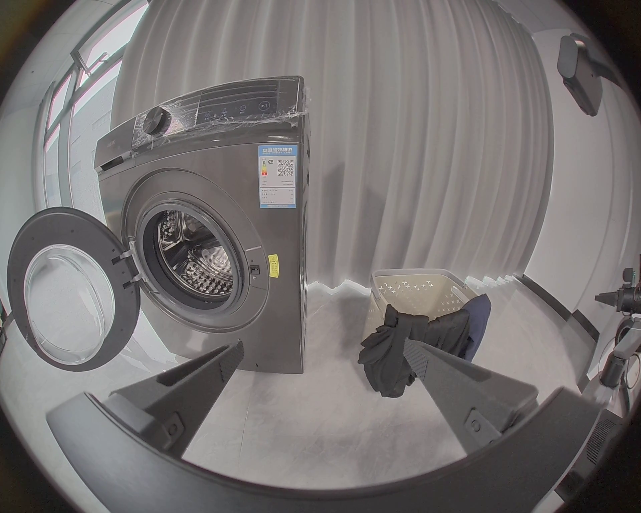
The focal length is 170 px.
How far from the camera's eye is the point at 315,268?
108.7 cm

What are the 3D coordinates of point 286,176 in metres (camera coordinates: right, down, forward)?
(-0.058, -0.142, 0.289)

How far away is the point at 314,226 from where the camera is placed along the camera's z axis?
0.950 meters

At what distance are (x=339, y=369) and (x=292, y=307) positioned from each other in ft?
1.361

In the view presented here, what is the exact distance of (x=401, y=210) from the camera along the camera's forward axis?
0.920 metres

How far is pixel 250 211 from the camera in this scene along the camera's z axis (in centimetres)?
31.4

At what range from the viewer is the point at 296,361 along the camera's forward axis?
53.5 cm

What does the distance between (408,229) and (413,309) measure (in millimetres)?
454

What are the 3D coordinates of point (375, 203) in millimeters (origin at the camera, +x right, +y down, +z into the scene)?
(302, -288, 884)

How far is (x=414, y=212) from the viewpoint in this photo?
0.869 m

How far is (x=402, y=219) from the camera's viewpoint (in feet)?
3.047

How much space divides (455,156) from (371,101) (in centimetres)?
55.0

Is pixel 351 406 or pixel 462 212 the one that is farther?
pixel 462 212

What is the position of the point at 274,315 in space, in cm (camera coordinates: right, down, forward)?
(-11.6, 15.2, 43.1)

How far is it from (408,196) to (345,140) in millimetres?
458

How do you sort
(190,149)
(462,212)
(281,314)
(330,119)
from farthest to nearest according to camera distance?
(462,212), (330,119), (281,314), (190,149)

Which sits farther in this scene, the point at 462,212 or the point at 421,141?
the point at 462,212

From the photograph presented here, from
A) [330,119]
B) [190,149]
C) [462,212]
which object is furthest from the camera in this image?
[462,212]

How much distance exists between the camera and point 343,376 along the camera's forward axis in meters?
0.598

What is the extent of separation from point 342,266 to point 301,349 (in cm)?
64.2

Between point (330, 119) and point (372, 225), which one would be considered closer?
point (330, 119)

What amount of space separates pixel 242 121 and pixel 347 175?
2.101 feet

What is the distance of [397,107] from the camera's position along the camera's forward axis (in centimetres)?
62.3
